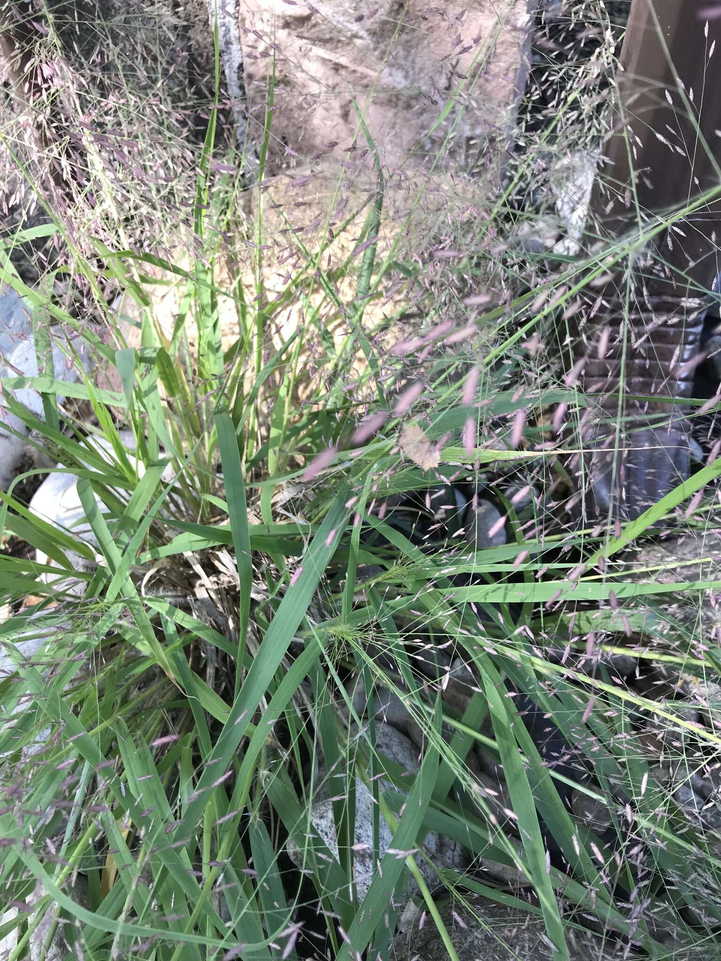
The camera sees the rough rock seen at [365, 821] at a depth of 65 cm.
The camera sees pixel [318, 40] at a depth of 89 cm.
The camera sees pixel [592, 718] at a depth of 60 cm.
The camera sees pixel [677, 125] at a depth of 73 cm.
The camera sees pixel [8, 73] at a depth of 69 cm.
